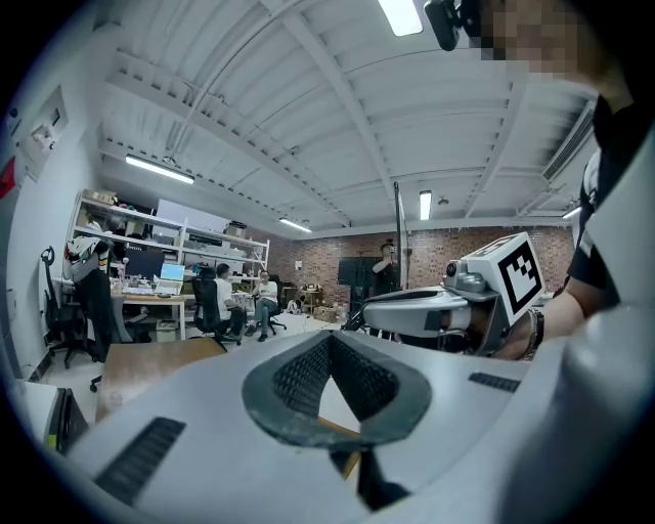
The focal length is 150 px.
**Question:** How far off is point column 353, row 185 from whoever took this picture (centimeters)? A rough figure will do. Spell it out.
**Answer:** two hundred eighty-five centimetres

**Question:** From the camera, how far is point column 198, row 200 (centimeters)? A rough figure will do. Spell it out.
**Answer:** two hundred seventy centimetres

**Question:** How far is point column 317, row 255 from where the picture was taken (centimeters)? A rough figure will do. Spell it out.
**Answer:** five hundred four centimetres

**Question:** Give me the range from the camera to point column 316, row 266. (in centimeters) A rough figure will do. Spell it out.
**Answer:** four hundred ninety-nine centimetres

